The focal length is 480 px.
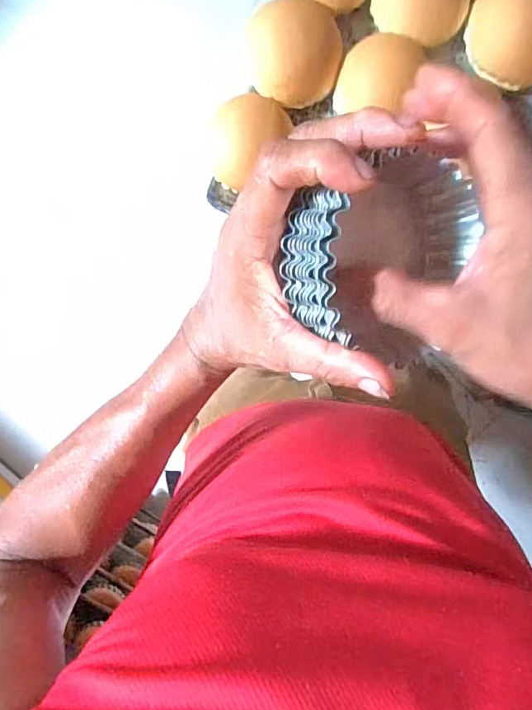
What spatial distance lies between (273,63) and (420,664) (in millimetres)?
505

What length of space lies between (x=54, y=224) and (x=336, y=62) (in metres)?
1.317

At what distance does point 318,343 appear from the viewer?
22.8 cm

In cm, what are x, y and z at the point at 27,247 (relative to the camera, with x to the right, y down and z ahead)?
(-77.2, -34.5, 157.3)

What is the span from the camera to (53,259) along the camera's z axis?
5.284ft

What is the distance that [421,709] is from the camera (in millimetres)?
169

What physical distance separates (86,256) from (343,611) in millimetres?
1625

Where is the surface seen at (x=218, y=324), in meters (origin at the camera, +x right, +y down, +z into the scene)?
(-0.026, -0.016, 0.260)

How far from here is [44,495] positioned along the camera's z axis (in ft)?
1.009

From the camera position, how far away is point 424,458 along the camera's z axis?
32.6 centimetres

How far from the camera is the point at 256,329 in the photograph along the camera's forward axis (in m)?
0.241

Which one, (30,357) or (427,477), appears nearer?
(427,477)

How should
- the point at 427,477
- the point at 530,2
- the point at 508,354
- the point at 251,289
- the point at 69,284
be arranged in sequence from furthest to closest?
the point at 69,284 > the point at 530,2 > the point at 427,477 > the point at 251,289 > the point at 508,354

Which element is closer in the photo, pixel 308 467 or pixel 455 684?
pixel 455 684

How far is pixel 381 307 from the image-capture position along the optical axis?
0.222 metres

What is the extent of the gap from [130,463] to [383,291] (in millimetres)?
191

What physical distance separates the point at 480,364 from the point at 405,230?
0.088m

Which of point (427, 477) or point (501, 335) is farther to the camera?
point (427, 477)

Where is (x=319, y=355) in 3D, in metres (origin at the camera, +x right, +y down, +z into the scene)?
(0.025, 0.000, 0.226)

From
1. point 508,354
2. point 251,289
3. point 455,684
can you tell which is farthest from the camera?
point 251,289

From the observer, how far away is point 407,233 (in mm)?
260

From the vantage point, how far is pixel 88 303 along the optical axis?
5.550 feet

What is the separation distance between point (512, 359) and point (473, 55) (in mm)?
437
